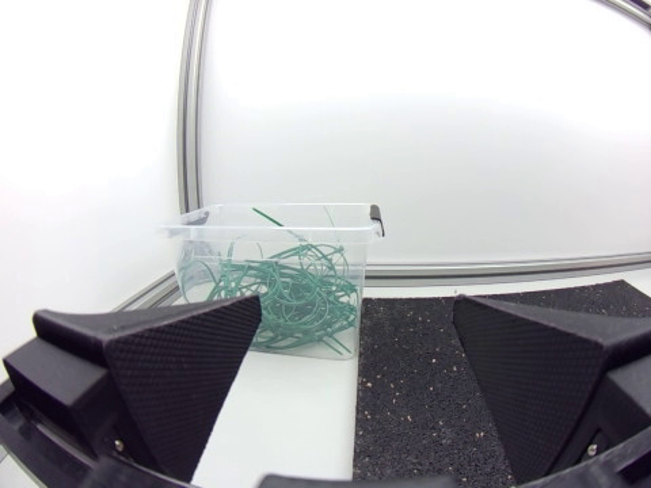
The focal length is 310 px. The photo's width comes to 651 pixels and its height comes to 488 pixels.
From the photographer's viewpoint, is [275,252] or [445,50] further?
[445,50]

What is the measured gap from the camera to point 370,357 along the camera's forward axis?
355mm

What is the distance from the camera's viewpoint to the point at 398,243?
62.2 cm

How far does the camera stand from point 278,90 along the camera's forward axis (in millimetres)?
565

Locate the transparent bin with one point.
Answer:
(206, 258)

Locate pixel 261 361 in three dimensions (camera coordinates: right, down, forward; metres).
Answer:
(-0.085, 0.151, 0.371)

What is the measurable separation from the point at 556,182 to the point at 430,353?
1.677 feet

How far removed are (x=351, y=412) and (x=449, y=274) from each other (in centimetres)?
39.2

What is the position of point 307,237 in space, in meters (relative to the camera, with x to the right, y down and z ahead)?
(-0.019, -0.006, 0.312)

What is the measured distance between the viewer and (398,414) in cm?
25.9

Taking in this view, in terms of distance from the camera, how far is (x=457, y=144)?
0.551 m

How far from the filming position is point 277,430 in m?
0.255

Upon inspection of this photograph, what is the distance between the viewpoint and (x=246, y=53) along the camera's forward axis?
1.803ft

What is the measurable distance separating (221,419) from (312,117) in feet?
1.751

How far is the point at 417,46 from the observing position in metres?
0.502

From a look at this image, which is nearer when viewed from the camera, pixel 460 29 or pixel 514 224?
pixel 460 29

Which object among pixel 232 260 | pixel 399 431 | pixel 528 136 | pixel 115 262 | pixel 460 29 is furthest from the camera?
pixel 528 136

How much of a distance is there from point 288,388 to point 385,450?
138 millimetres
